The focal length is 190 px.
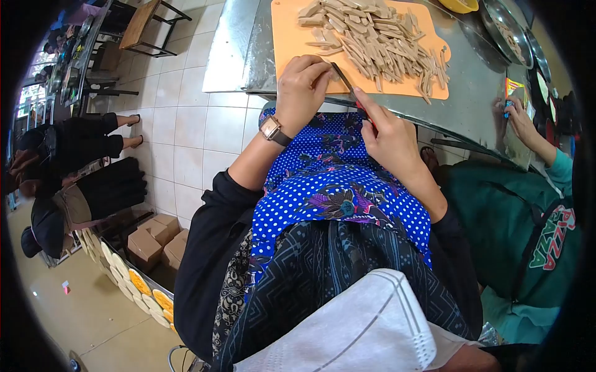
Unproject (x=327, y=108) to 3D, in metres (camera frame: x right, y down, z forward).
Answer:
(0.104, -0.262, 0.624)

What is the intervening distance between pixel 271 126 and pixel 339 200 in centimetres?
15.5

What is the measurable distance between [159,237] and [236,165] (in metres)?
1.288

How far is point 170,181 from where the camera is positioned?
131.4cm

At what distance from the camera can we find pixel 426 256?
0.568ft

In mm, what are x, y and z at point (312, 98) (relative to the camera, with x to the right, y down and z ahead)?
(22, -124, 257)

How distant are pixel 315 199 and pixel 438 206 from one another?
0.220 meters

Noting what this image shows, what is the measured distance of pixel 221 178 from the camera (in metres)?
0.325

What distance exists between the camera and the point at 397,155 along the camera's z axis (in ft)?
0.789

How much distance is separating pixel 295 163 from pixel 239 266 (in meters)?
0.391

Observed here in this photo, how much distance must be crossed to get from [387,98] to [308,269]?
0.304 m

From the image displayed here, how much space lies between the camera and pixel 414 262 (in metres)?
0.138

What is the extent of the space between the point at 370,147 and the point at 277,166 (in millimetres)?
328

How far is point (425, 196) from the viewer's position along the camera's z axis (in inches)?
9.74

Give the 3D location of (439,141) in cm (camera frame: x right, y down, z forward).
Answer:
(87.7, -25.8, 91.5)

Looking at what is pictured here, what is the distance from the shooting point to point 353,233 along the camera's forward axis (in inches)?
8.00

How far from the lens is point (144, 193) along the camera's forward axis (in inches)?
52.82

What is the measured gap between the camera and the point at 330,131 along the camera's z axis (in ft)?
1.971
